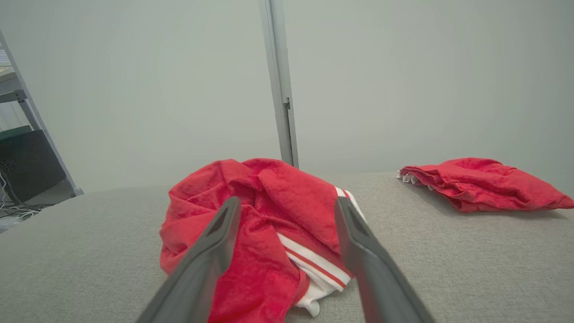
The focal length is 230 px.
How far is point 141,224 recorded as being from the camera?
0.370 m

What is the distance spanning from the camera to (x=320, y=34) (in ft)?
2.213

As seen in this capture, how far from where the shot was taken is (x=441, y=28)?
613mm

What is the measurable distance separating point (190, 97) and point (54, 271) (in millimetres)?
636

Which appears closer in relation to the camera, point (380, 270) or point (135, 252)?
point (380, 270)

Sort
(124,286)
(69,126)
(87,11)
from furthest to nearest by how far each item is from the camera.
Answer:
(69,126) → (87,11) → (124,286)

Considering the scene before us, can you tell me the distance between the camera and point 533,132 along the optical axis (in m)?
0.638

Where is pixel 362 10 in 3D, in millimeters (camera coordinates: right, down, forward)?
(196, -392, 637)

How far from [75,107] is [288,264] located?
110.3 centimetres

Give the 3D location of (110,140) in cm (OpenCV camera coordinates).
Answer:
(-70.1, -8.3, 91.3)

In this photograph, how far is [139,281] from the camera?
253mm

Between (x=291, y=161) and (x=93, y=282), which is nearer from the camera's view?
(x=93, y=282)

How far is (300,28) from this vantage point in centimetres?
67.9

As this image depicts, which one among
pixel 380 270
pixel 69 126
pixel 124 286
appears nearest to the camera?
pixel 380 270

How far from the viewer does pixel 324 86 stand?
71.7 centimetres

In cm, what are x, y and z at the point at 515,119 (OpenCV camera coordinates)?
(62.9, -11.8, 63.9)

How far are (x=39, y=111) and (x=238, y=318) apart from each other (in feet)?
4.103

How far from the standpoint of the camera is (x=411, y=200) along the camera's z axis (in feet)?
1.157

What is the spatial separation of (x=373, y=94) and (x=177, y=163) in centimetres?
73.6

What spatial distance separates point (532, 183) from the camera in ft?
0.967

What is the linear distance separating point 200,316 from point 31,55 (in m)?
1.276

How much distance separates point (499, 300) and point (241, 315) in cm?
22.9
